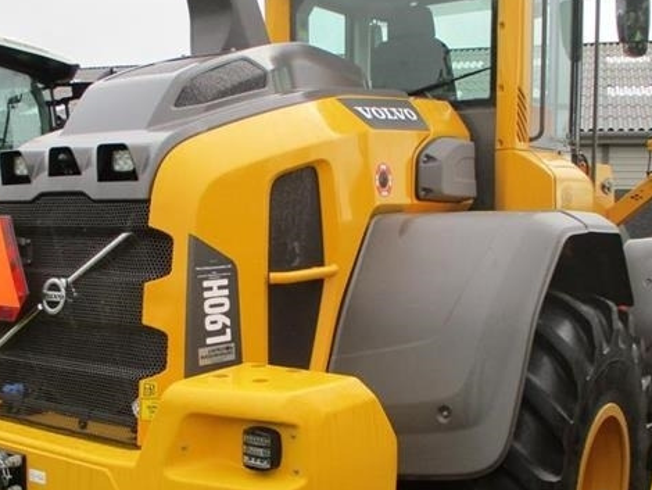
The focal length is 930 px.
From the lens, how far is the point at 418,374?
9.16 ft

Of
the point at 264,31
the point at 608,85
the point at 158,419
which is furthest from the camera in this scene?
the point at 608,85

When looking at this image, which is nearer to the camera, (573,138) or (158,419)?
(158,419)

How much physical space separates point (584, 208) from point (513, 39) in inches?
37.9

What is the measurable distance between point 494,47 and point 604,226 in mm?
916

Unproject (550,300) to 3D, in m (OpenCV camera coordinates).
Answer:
(0.74, 0.18, 3.10)

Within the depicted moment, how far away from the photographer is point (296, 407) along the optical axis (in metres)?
2.27

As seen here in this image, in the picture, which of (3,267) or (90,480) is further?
(3,267)

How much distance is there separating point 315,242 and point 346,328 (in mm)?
293

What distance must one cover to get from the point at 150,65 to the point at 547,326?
170 centimetres

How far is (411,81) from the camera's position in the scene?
13.2 feet

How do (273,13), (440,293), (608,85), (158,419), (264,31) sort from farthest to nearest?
(608,85), (273,13), (264,31), (440,293), (158,419)

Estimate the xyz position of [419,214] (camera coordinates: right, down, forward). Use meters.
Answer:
(0.32, -0.10, 3.27)

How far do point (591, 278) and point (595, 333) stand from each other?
44 centimetres

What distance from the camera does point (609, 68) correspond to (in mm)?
16789

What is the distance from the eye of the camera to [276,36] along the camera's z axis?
14.5 ft

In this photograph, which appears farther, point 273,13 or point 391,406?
point 273,13

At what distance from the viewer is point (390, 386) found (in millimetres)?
2815

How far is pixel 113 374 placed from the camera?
9.28 ft

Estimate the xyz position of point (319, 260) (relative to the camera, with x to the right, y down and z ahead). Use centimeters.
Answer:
(-2, 5, 299)

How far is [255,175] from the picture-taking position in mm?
2802

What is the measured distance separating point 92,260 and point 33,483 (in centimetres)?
70

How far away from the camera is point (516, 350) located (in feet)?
9.01
